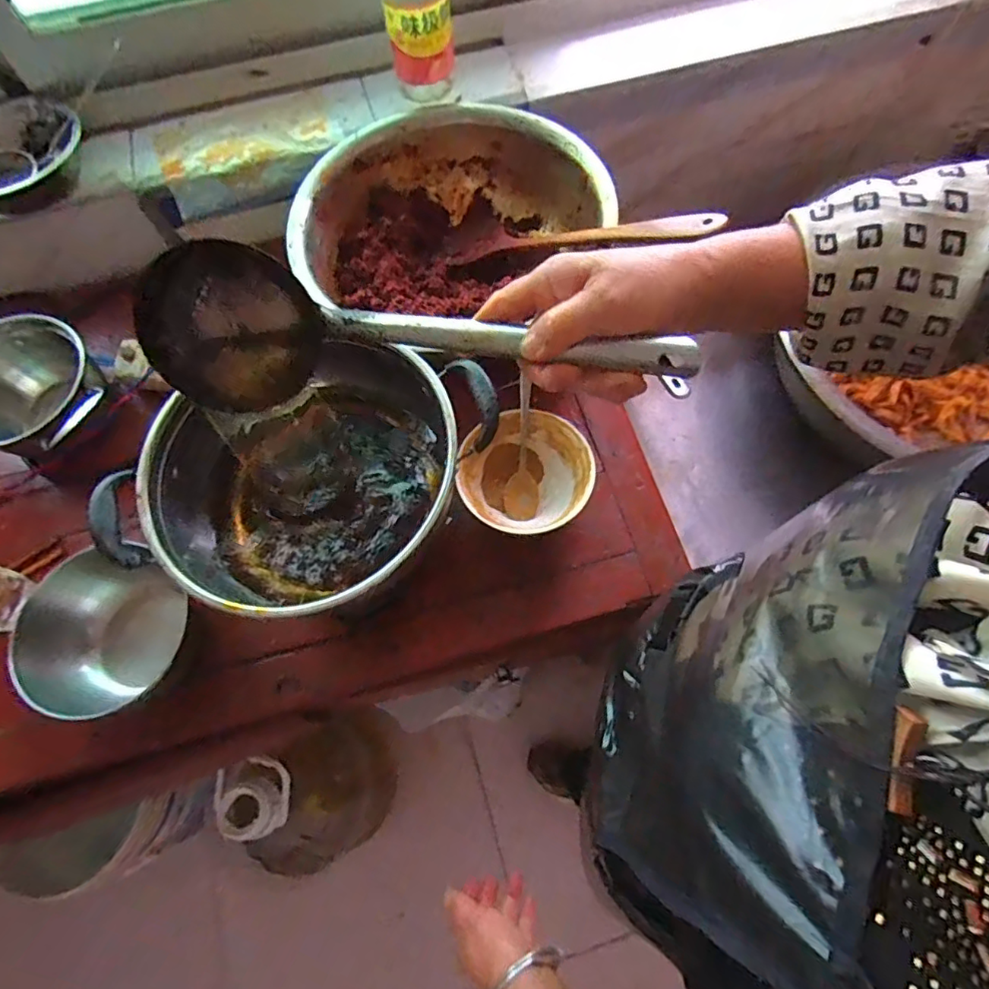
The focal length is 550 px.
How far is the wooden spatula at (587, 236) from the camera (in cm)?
59.9
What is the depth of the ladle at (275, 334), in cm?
36.7
